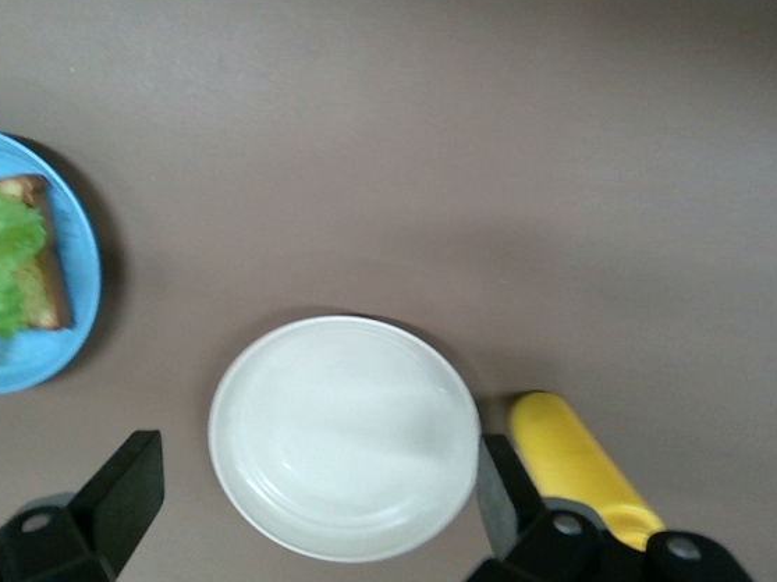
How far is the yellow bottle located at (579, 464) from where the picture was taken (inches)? 12.3
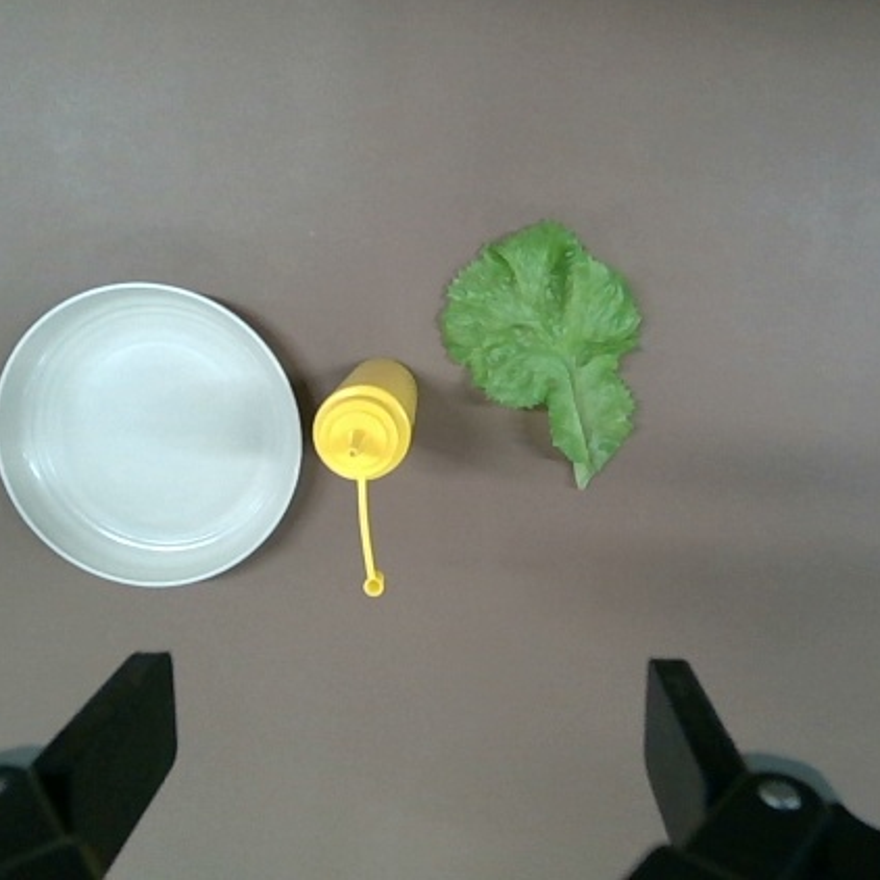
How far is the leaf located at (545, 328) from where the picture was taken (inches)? 20.2
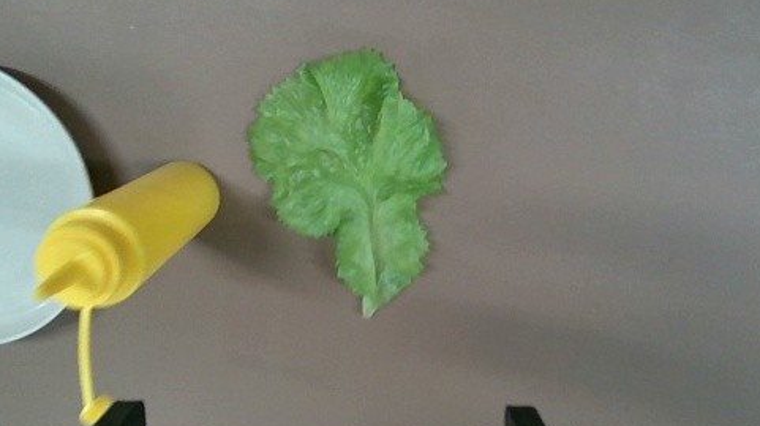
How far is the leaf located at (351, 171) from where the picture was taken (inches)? 15.0
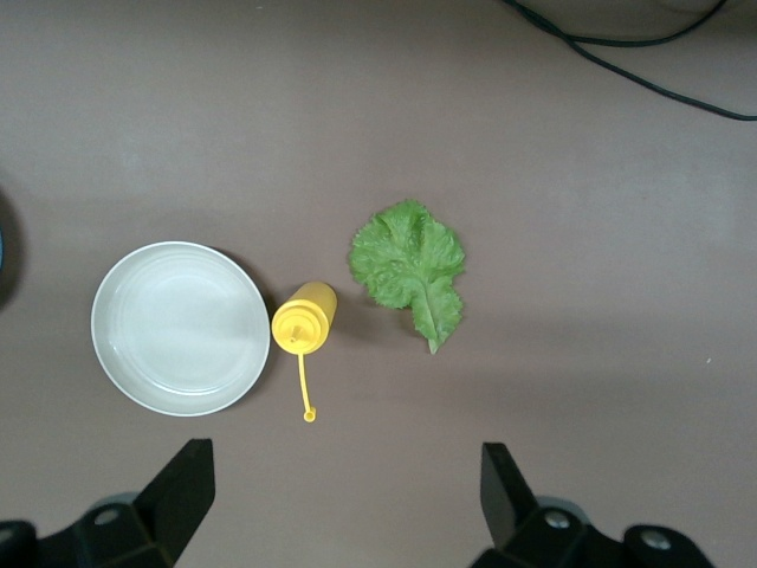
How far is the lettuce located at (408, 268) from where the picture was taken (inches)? 19.7
